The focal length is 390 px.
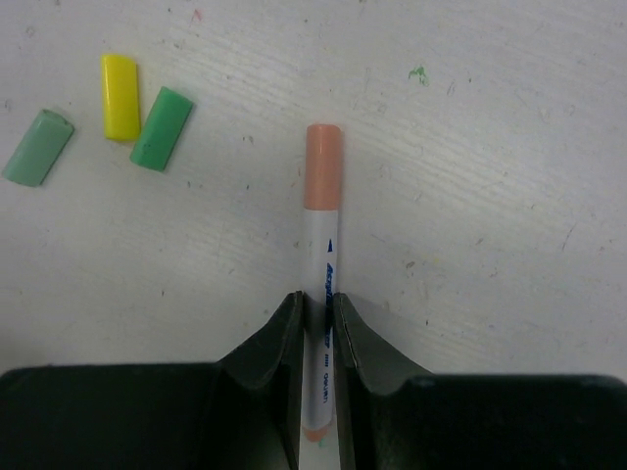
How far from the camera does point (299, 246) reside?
0.151m

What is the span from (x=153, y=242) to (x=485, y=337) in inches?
5.41

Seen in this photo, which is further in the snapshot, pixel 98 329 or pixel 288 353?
pixel 98 329

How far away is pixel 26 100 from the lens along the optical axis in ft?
0.502

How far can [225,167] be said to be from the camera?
14.9 cm

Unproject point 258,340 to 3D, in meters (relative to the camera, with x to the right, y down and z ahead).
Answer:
(-0.016, 0.025, 0.097)

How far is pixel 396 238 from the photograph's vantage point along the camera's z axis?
14.7cm

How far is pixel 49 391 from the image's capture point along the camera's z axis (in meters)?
0.033

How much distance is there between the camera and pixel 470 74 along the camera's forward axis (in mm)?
136

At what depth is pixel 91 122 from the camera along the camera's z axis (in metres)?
0.152

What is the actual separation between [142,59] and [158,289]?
91 millimetres

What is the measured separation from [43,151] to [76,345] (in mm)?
83

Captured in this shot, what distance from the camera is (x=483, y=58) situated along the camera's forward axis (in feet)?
0.442

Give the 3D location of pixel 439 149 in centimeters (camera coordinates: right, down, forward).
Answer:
(4.3, -3.4, 14.1)

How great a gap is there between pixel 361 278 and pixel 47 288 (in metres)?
0.135

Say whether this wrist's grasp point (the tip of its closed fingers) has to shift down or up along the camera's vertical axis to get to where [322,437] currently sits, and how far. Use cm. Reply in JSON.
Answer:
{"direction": "down", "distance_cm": 6.5}

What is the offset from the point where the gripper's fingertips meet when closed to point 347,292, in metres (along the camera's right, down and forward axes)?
(0.012, 0.002, 0.002)

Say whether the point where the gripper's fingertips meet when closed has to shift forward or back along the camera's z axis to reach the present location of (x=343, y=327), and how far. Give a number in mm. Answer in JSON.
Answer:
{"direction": "back", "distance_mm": 41}

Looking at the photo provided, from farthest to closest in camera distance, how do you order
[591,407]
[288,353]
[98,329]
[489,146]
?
[98,329] > [489,146] > [288,353] > [591,407]

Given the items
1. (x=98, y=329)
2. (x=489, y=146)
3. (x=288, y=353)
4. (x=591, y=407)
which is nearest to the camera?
(x=591, y=407)

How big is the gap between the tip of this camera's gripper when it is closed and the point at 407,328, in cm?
3.9

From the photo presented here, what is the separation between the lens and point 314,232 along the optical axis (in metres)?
0.141

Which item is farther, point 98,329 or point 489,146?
point 98,329

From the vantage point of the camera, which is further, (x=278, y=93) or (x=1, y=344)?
(x=1, y=344)

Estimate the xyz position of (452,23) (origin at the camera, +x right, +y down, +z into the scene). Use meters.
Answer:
(0.046, -0.077, 0.134)

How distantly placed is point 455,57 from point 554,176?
0.056 m

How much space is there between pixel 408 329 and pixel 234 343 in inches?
2.79
